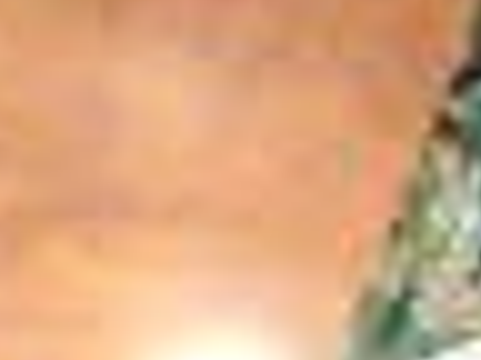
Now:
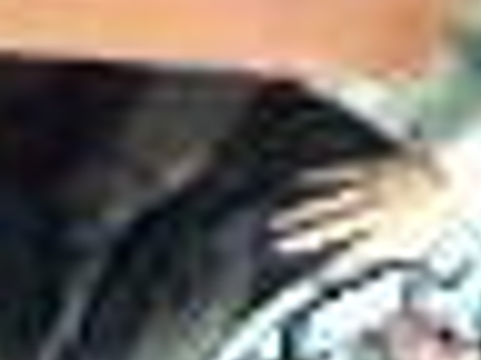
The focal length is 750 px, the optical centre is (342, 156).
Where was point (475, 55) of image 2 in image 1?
[380, 322]
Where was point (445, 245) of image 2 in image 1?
out of view
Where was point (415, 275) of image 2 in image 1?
out of view
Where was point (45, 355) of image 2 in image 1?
out of view
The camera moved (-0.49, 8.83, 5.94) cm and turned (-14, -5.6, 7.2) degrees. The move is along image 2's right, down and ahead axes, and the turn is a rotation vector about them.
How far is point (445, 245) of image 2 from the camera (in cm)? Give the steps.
Match in image 1: out of view, so can't triangulate
Depth by eye ≈ 73.3 cm
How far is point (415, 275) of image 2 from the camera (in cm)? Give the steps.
Match in image 1: out of view, so can't triangulate
Depth by eye ≈ 74.2 cm
